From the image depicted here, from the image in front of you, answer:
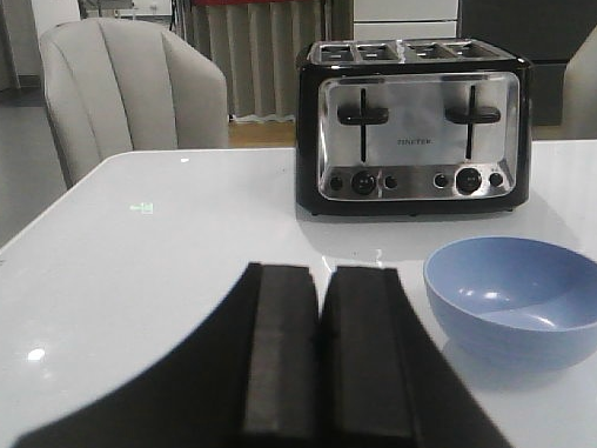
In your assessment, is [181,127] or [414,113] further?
[181,127]

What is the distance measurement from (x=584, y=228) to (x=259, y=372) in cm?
60.8

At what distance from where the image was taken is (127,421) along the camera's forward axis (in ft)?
0.225

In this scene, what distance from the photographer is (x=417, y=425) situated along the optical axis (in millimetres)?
74

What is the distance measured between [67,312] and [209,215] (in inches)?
8.58

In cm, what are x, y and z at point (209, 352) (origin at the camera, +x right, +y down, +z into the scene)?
(-1.3, 1.8, 8.5)

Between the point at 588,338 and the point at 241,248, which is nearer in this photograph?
the point at 588,338

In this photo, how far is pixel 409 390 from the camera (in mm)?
80

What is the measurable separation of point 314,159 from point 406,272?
166 mm

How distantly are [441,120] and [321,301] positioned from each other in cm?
24.0

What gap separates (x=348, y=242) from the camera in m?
0.601

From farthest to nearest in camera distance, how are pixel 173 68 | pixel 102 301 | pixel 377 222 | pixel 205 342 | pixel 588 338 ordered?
pixel 173 68, pixel 377 222, pixel 102 301, pixel 588 338, pixel 205 342

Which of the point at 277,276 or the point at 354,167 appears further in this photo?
the point at 354,167

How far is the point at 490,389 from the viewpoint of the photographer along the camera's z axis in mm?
392

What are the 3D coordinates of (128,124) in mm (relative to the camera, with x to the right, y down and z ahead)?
(-457, -270, 1560)

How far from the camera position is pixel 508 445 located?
7.1 cm

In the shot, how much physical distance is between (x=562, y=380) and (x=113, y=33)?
4.734 feet

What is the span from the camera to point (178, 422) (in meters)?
0.069

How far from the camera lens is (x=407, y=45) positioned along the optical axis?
741 mm

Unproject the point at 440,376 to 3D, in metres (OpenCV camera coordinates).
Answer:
(0.020, 0.022, 0.084)

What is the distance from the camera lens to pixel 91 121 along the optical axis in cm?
146.2

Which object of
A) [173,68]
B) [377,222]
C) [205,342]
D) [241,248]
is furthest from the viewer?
[173,68]

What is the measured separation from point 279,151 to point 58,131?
2.272ft
